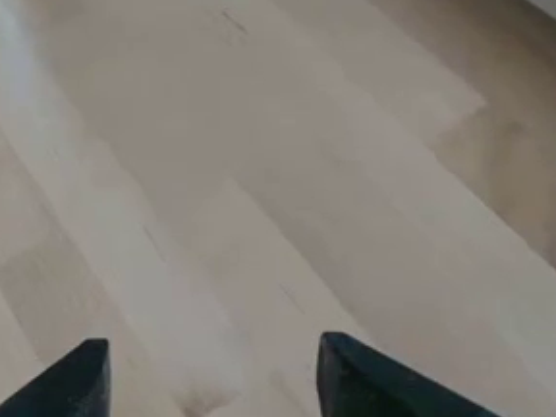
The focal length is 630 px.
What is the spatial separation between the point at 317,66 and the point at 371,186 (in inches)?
3.46

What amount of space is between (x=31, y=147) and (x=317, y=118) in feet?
0.56

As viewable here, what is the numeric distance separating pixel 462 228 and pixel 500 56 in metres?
0.12

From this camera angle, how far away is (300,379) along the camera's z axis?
29.9 cm

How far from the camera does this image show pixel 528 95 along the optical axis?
384 millimetres

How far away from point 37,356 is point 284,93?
207 mm

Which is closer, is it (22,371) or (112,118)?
(22,371)

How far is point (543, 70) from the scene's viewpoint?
0.39 meters

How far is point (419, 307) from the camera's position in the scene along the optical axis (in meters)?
0.32

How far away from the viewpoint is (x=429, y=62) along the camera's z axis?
0.40 m

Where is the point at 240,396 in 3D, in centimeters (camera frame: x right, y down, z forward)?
(-1.8, 8.9, 29.4)

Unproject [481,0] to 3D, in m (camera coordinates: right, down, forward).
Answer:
(0.119, -0.124, 0.420)

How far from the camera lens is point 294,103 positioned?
38.0 cm

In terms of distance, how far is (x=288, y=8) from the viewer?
0.42m

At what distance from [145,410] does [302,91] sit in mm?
205

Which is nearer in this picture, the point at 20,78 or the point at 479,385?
the point at 479,385

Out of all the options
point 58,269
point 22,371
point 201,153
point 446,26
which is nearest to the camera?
point 22,371

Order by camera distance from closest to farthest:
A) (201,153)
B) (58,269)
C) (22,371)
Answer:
(22,371) < (58,269) < (201,153)

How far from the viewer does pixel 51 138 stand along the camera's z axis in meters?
0.37

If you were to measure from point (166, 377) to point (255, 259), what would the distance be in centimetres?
7.6

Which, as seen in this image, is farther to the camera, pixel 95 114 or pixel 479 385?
pixel 95 114

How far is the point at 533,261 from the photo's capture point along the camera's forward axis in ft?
1.09

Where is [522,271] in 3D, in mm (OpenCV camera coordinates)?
(116, 32, 330)
